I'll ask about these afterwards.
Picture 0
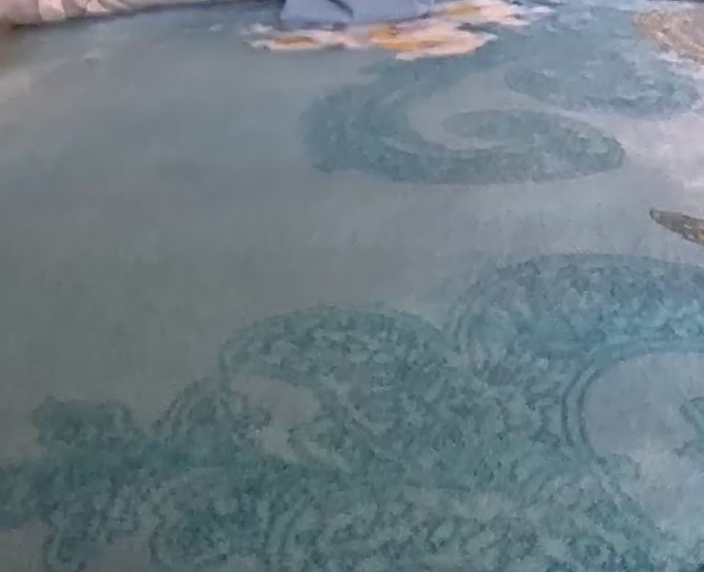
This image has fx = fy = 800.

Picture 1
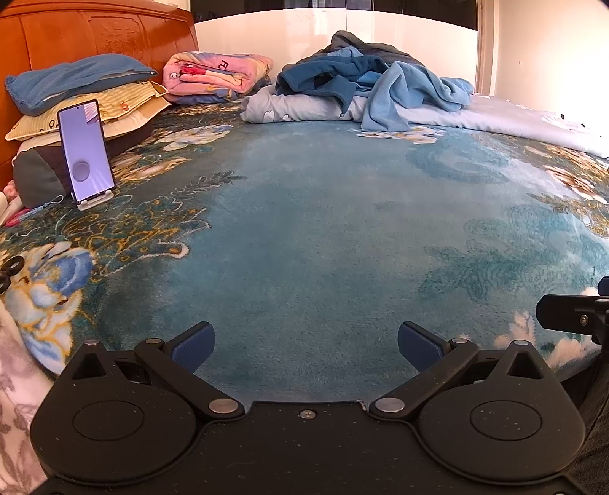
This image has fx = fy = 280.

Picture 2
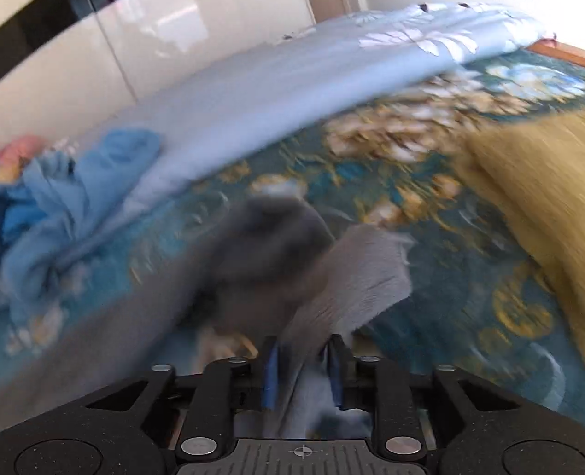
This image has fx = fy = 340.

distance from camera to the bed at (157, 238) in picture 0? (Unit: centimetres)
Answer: 32.2 centimeters
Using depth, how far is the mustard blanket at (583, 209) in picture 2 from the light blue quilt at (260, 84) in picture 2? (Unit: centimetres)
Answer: 56.7 centimeters
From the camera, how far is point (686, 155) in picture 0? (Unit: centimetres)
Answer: 36.2 centimeters
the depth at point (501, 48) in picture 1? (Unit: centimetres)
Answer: 219.5 centimeters
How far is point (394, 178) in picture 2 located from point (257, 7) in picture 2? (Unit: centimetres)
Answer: 167.3 centimeters
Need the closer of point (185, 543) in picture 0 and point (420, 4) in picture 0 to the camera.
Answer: point (185, 543) in picture 0
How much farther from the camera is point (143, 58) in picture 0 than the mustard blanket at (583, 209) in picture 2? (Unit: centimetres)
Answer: 42.9 centimeters
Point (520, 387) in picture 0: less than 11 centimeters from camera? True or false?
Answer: false
